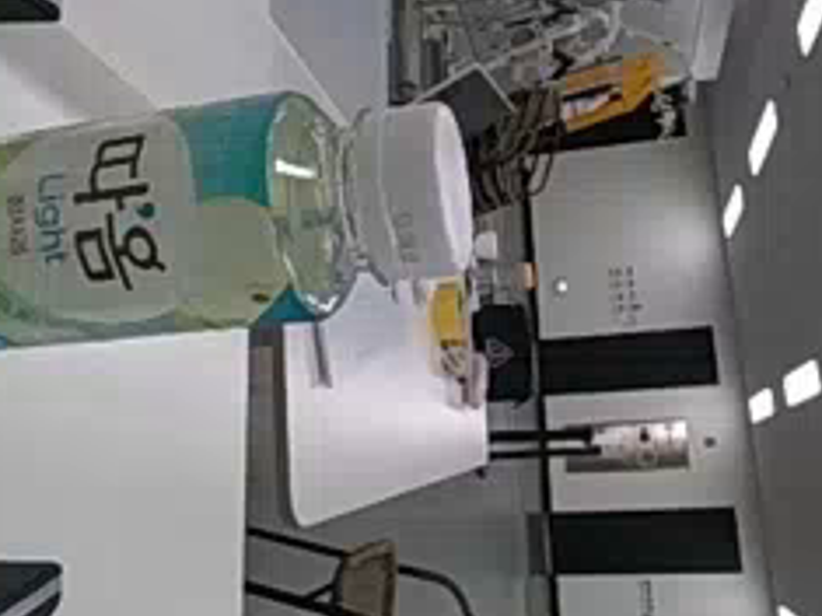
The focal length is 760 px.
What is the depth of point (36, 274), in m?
0.170
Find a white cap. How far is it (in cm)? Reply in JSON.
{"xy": [414, 208], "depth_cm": 16.1}
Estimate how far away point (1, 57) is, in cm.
28.5
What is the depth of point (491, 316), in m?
1.832
